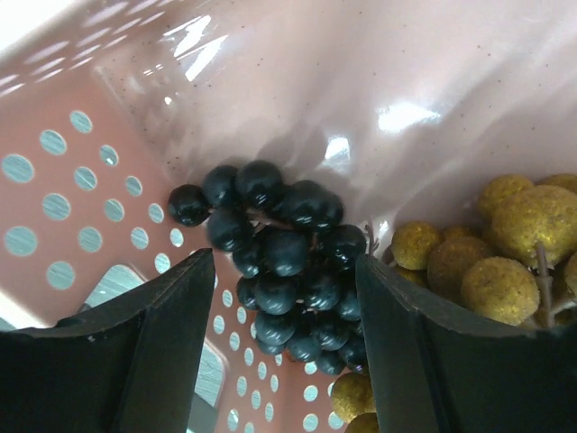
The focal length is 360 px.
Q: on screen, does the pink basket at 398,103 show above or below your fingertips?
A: In the shot, the pink basket at 398,103 is above the fingertips.
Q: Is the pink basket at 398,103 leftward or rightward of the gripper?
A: Hmm, right.
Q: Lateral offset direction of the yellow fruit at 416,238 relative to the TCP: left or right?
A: Right, that's it.
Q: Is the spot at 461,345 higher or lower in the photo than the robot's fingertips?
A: The spot at 461,345 is lower in the photo.
